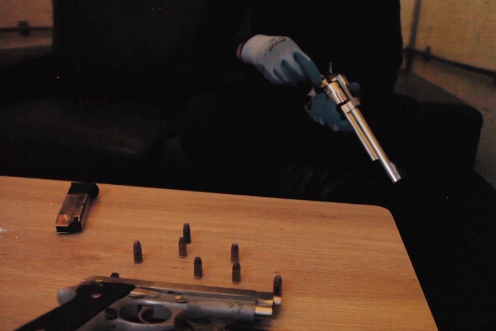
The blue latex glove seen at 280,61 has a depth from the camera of 114 cm.
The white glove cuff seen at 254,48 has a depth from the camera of 118 cm.
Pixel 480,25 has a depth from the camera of 119 cm.
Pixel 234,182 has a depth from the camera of 129 cm.
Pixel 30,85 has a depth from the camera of 129 cm.
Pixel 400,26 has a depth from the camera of 119 cm.
